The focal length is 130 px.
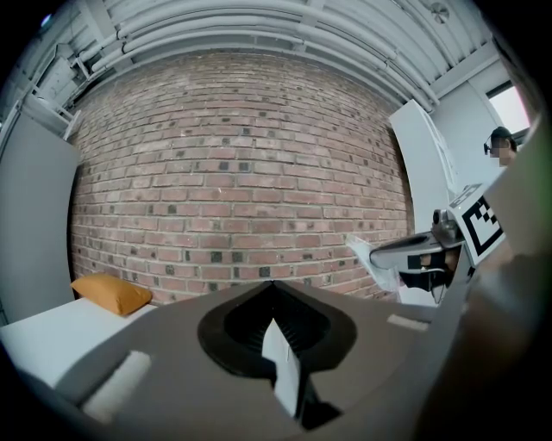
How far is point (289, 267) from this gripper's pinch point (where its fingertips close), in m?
0.405

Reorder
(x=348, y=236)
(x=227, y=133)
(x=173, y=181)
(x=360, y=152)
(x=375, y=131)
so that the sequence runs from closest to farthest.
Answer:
(x=173, y=181) → (x=227, y=133) → (x=348, y=236) → (x=360, y=152) → (x=375, y=131)

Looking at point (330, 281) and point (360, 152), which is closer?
point (330, 281)

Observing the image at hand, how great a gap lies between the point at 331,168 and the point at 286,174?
0.759 ft

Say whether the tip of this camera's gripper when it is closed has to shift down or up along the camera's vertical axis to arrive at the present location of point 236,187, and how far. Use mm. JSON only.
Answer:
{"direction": "up", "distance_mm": 174}

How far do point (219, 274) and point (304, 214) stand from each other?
0.398 m

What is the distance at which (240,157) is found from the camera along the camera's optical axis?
489 millimetres

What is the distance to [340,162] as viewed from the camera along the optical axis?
0.578 m

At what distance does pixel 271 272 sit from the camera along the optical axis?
1.554 feet

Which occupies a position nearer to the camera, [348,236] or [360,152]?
[348,236]

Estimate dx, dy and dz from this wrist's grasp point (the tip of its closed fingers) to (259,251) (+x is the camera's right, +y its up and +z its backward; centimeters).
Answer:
(-6.0, -6.6, -36.3)

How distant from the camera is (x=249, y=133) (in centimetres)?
50.6

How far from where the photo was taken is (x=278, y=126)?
1.754 feet

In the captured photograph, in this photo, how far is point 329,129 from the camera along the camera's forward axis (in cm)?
59.2

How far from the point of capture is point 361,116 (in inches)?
26.46

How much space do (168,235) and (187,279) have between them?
0.595 ft

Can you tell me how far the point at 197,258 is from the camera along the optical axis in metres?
0.430

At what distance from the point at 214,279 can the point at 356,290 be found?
2.158 feet

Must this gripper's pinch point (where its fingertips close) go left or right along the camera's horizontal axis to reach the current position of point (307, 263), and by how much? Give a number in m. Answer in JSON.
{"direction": "right", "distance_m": 0.130}

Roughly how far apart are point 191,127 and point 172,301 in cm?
75.4

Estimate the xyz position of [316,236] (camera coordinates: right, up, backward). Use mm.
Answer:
(180, -73, -519)

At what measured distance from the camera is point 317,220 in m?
0.525

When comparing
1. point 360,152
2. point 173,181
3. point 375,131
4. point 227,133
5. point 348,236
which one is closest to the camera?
point 173,181

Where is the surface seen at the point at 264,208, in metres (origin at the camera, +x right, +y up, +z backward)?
(-0.034, 0.041, -0.489)

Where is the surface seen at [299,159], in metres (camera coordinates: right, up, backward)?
(0.115, 0.259, -0.535)

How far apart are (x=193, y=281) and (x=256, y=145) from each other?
1.969ft
